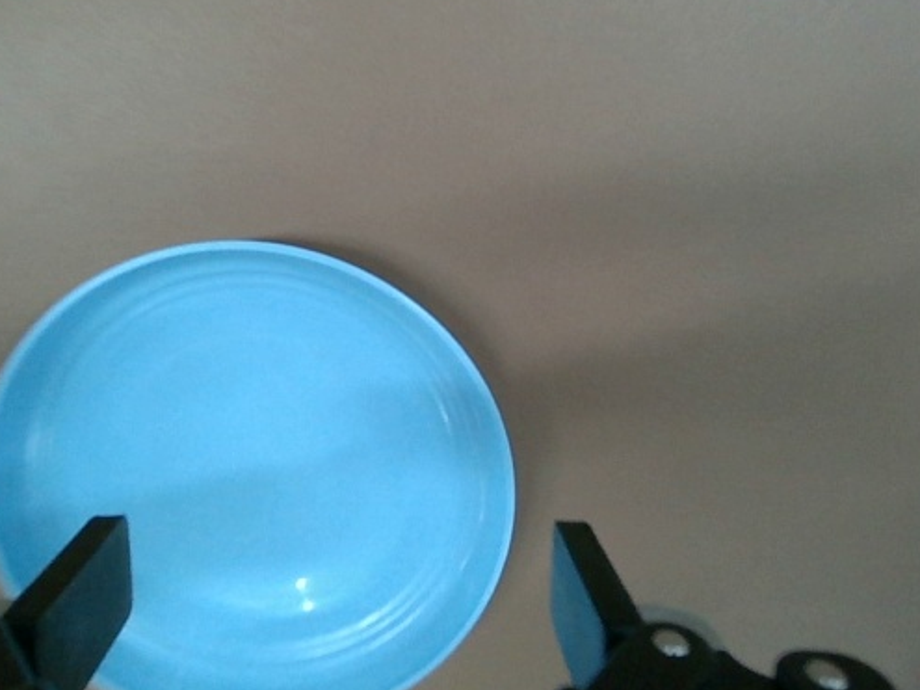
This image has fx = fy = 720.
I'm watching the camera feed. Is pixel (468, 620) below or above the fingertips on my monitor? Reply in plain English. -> Pixel (468, 620) appears below the fingertips in the image.
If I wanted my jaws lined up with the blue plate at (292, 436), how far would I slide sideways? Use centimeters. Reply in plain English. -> Something like 2.8 cm left.
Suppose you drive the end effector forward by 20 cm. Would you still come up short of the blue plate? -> no
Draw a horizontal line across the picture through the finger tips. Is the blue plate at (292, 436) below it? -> No.
